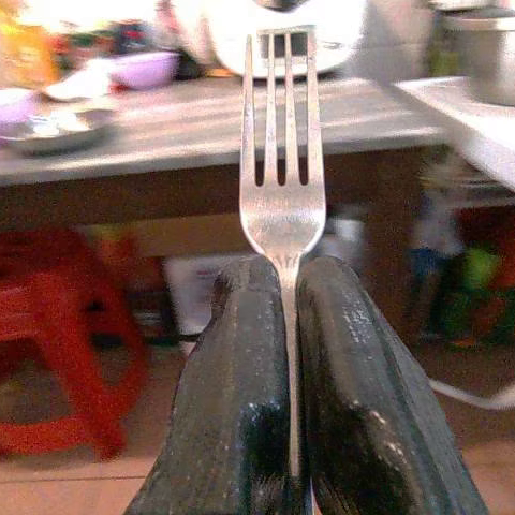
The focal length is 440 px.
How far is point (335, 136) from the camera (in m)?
0.52
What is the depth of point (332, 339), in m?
0.07
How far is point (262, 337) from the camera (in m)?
0.07
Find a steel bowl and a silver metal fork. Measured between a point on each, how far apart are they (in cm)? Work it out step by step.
Steel bowl: at (42, 140), depth ≈ 55.0 cm
Silver metal fork: at (283, 217), depth ≈ 11.6 cm
Offset across the image ≈ 29.0 cm
Depth offset = 55.0 - 11.6 = 43.4 cm
Distance = √(offset across the image² + depth offset²) = √(29.0² + 43.4²) = 52.2 cm
